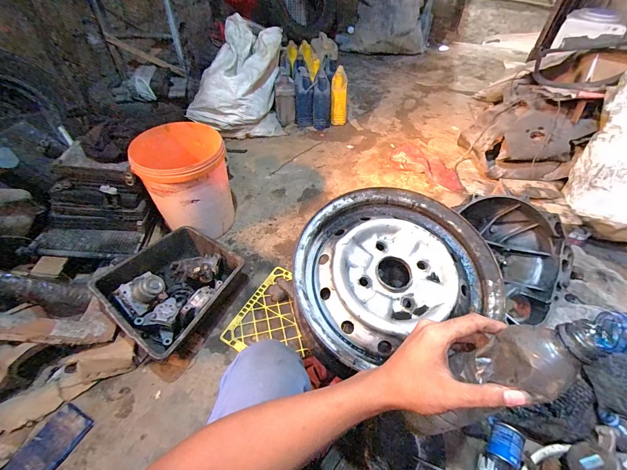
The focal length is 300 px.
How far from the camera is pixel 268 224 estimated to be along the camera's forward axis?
1.229 meters

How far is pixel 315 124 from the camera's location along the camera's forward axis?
1.764 metres

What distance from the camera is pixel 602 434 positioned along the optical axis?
0.650 meters

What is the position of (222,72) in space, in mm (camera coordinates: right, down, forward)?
(-463, -824, 1511)

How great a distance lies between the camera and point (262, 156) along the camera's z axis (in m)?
1.545

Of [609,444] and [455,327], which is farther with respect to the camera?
[609,444]

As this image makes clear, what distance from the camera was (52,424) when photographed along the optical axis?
0.741m

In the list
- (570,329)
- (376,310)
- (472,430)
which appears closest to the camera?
(570,329)

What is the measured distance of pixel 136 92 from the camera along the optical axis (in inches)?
54.22

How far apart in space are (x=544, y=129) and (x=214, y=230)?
1440mm

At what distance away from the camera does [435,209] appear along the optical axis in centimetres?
59.1

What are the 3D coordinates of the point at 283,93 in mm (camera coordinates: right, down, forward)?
(-165, -789, 1656)

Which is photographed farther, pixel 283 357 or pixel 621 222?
pixel 621 222

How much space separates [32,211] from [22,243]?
11.3 centimetres

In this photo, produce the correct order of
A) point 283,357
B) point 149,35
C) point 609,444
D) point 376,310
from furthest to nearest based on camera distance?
point 149,35, point 609,444, point 376,310, point 283,357

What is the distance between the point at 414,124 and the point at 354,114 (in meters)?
0.368

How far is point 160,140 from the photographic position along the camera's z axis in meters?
1.031

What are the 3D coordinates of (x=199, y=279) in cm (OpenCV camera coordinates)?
(-35.6, 14.0, 92.7)

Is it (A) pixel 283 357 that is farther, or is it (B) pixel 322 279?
(B) pixel 322 279

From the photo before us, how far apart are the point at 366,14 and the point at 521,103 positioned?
154.2 cm

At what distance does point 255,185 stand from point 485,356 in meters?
1.249

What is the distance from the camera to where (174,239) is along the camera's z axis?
99.4 cm

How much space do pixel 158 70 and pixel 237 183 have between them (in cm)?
68.9
